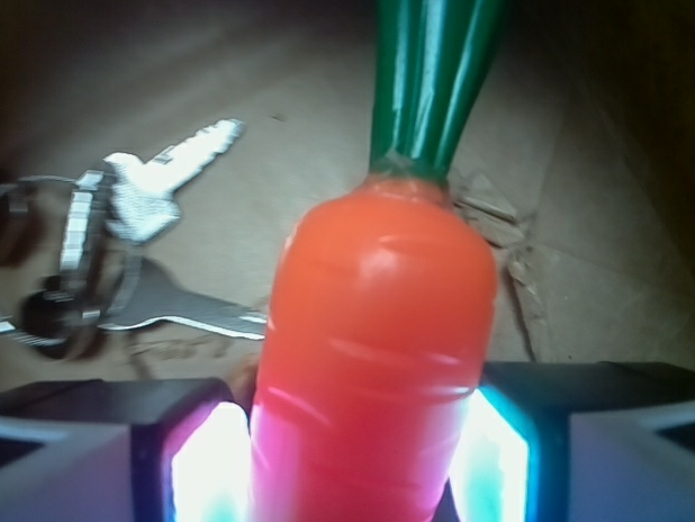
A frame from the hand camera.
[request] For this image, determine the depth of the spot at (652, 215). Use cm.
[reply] 11
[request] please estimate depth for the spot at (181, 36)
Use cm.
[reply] 11
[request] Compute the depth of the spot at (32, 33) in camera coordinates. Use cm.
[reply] 10
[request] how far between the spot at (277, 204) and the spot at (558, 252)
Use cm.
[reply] 8
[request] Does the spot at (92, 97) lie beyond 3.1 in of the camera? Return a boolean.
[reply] True
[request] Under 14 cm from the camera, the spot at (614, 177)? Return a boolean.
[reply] True
